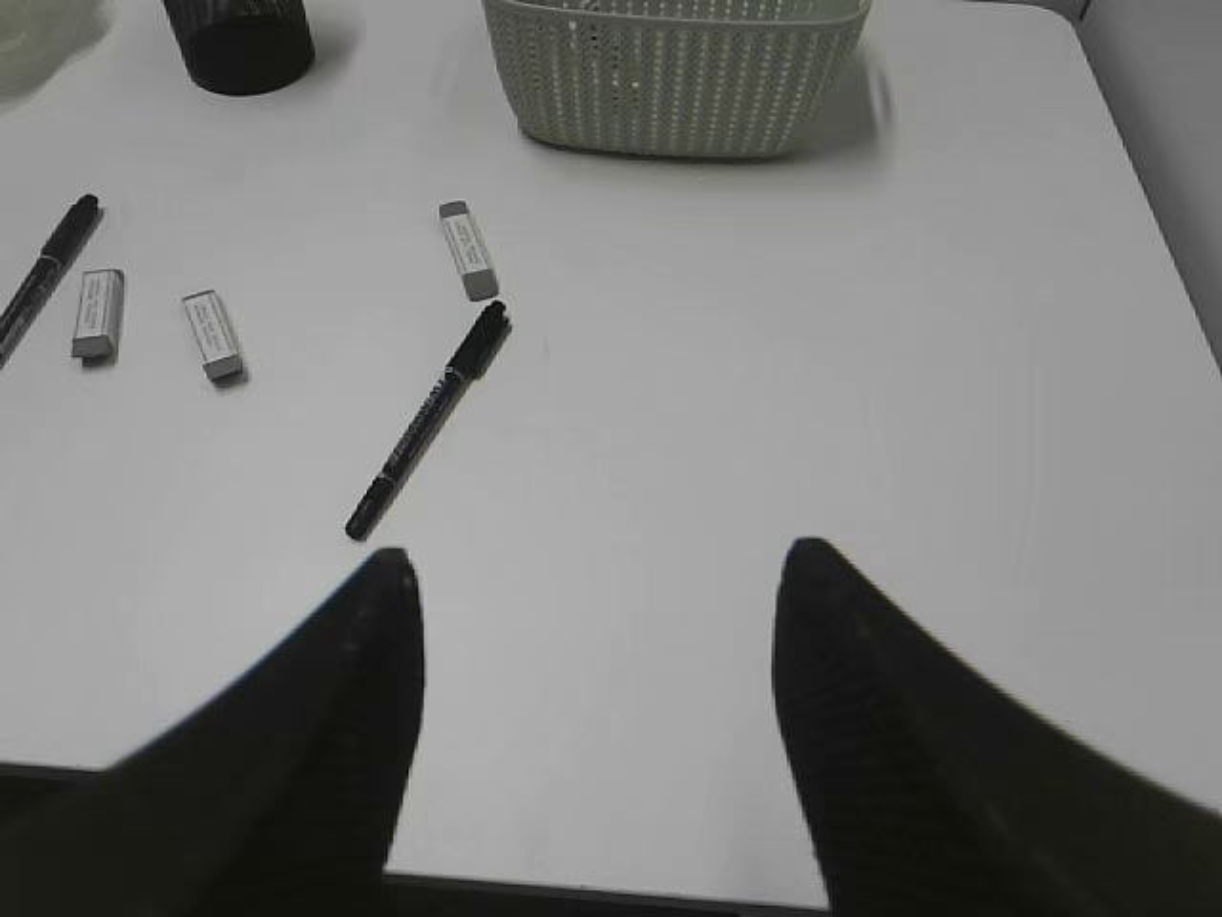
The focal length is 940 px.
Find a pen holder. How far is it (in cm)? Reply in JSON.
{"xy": [239, 39], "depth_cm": 51.4}
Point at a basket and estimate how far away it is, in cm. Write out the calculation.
Position in the image: (669, 79)
Edge pixels: (501, 80), (835, 80)
Span in pixels = 835 - 501 = 334 px
Physical span ~ 17.1 cm
Depth = focal length * physical span / span in pixels = 940 * 17.1 / 334 = 48.1 cm
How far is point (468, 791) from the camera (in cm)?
31.2
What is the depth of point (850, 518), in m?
0.378
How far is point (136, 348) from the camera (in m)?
0.422
